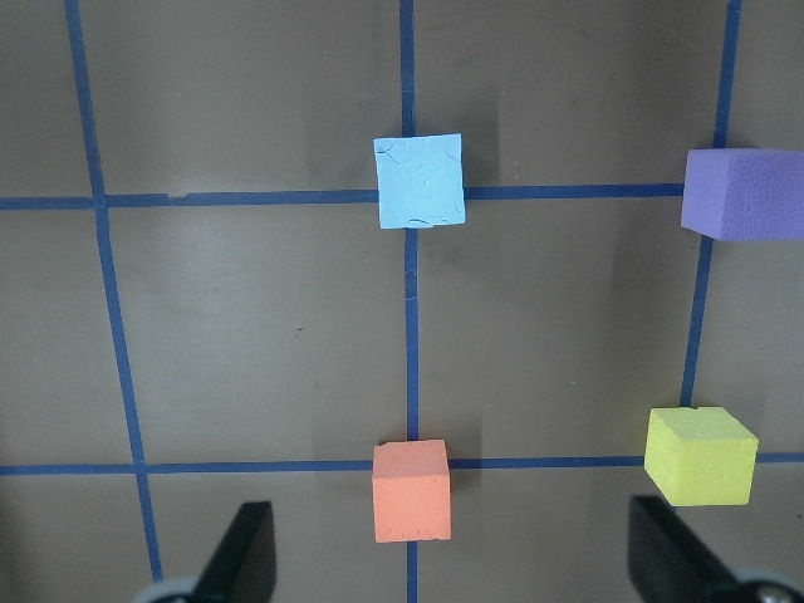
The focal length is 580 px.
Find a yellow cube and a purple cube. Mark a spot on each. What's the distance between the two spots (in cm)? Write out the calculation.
Yellow cube: at (699, 451), depth ≈ 45.1 cm
Purple cube: at (744, 194), depth ≈ 39.4 cm
Gap in the image plane ≈ 18.9 cm
Depth gap = 45.1 - 39.4 = 5.7 cm
Total distance = √(gap in the image plane² + depth gap²) = √(18.9² + 5.7²) = 19.7 cm
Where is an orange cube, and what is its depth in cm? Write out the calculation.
Position in the image: (411, 471)
Edge pixels: (409, 442), (413, 540)
Size in the image = √((413 - 409)² + (540 - 442)²) = 98 px
Real size ≈ 7.8 cm
Depth = focal length × real size / size in the image = 580 × 7.8 / 98 = 46.2 cm
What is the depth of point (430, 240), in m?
0.466
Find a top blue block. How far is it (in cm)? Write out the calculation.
Position in the image: (420, 175)
Edge pixels: (417, 137), (422, 228)
Size in the image = √((422 - 417)² + (228 - 137)²) = 91 px
Real size ≈ 6.0 cm
Depth = focal length × real size / size in the image = 580 × 6.0 / 91 = 38.2 cm
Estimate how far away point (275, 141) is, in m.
0.445
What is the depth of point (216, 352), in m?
0.493
